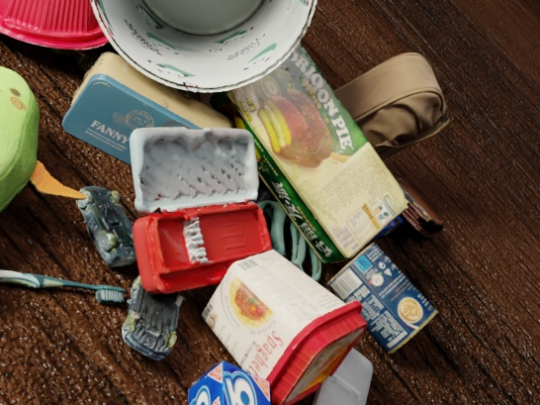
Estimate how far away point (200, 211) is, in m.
0.880
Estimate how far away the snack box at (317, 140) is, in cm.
104.1
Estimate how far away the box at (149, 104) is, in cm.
97.2
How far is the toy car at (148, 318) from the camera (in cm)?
83.4
